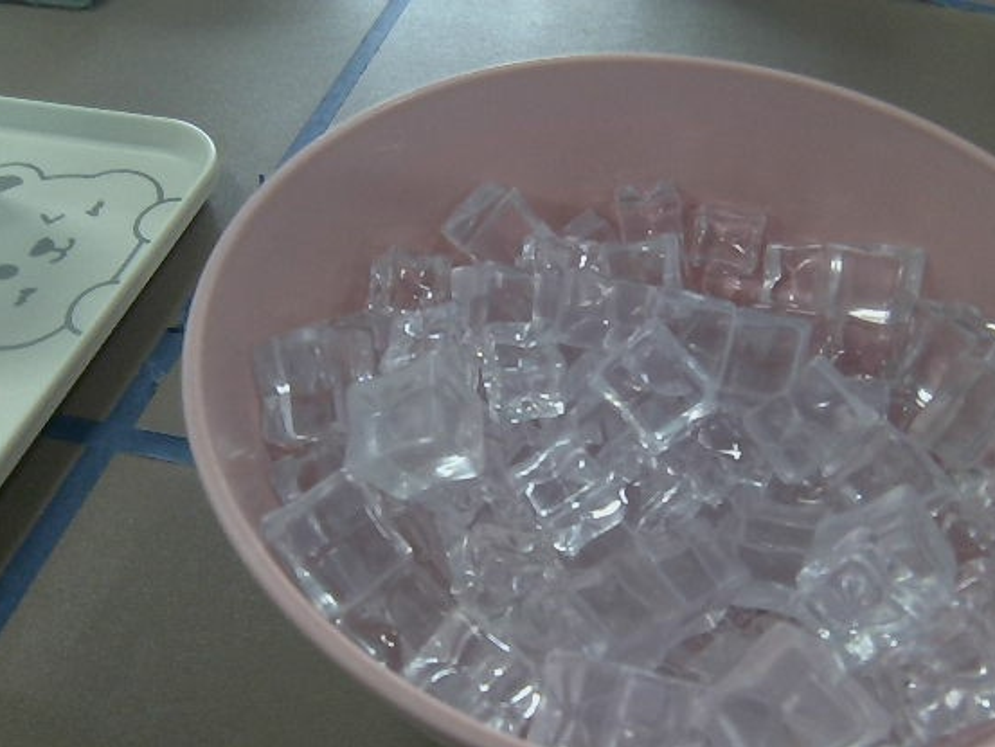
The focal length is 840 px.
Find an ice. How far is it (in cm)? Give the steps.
Position in the image: (416, 431)
Endpoints: (395, 371), (433, 484)
Size in the image = sqrt((433 - 395)^2 + (484 - 371)^2) = 119 px
True size: about 2.7 cm
Depth = focal length * true size / size in the image = 840 * 2.7 / 119 = 19.1 cm
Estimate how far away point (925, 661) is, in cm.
15.8
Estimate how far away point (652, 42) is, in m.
0.44
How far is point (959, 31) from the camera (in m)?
0.46
